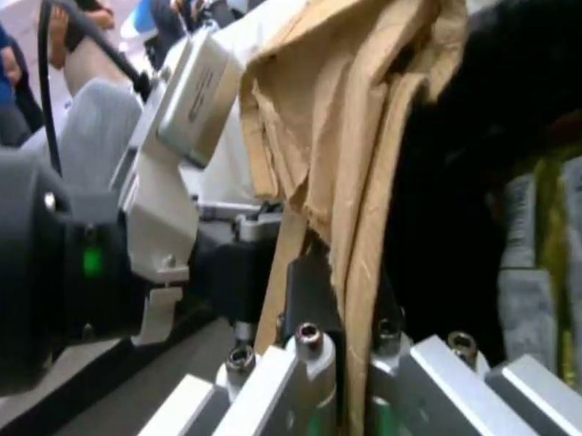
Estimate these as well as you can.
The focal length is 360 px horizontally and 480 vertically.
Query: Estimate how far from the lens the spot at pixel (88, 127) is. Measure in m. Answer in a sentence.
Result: The camera is separated from the spot at pixel (88, 127) by 0.614 m.
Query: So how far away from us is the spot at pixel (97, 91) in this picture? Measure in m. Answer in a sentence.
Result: The photo places the spot at pixel (97, 91) at a depth of 0.625 m.
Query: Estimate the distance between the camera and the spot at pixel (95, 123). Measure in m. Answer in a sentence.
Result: The distance from the camera to the spot at pixel (95, 123) is 0.611 m.
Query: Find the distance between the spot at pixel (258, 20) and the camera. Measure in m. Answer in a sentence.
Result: The range from the camera to the spot at pixel (258, 20) is 0.646 m.
